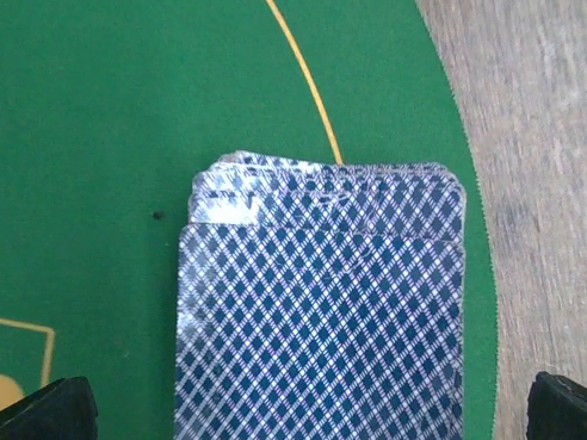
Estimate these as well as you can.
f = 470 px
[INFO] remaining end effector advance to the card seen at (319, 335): 9 millimetres
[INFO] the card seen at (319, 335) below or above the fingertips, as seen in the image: above
